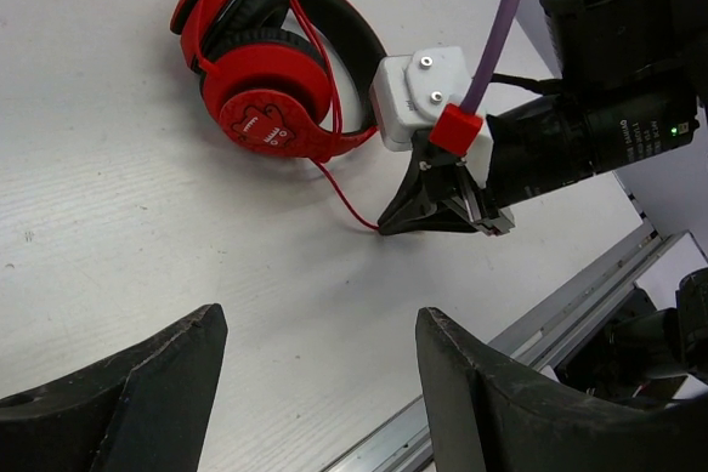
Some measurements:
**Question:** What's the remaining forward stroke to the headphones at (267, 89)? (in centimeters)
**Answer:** 18.9 centimeters from the fingertips.

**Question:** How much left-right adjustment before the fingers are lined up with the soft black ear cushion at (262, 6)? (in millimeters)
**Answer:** Approximately 44 millimeters to the left.

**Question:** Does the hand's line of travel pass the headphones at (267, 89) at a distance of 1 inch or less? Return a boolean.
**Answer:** False

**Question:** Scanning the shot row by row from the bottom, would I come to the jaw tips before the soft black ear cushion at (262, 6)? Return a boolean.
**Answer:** True.

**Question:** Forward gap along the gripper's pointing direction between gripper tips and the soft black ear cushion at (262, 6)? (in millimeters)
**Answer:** That'd be 241 millimeters.

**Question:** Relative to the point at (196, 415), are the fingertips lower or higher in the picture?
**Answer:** The fingertips are higher in the picture.

